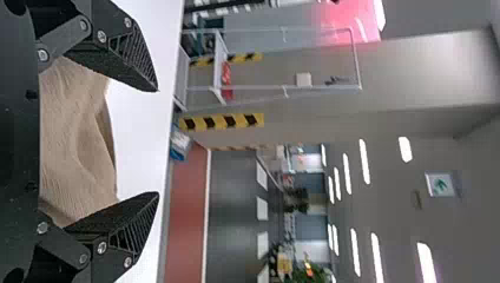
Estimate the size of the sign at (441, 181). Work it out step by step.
Physical size ≈ 24.5 cm
Edge pixels: (441, 172), (441, 196)
Size in pixels = 196 − 172 = 24 px
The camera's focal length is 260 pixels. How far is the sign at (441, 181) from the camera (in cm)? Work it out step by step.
Distance = focal length × physical size ÷ size in pixels = 260 × 24.5 ÷ 24 = 265.4 cm
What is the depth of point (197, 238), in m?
2.788
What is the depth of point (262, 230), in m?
7.100
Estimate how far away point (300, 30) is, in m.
2.167
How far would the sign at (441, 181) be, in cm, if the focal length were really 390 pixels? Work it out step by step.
Distance = focal length × physical size ÷ size in pixels = 390 × 24.5 ÷ 24 = 398.1 cm
